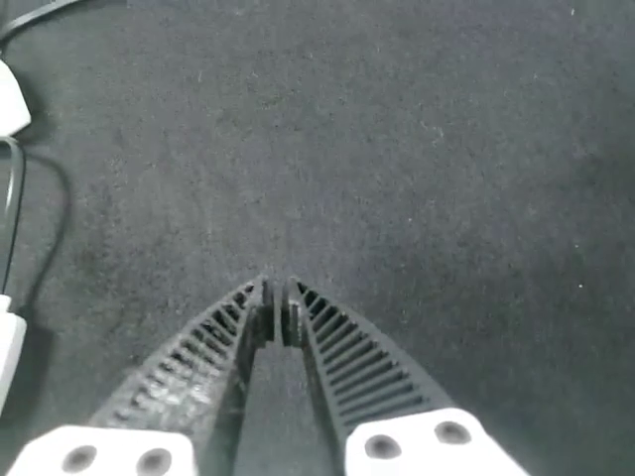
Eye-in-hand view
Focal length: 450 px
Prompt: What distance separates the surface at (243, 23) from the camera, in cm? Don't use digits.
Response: twenty-three centimetres

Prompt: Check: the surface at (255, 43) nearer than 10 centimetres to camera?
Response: no

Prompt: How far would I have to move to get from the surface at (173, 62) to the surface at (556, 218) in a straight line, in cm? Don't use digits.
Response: nineteen centimetres

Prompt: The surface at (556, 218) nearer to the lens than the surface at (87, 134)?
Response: yes

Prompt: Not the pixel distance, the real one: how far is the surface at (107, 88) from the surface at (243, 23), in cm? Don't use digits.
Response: eight centimetres

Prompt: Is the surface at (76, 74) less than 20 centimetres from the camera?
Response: no

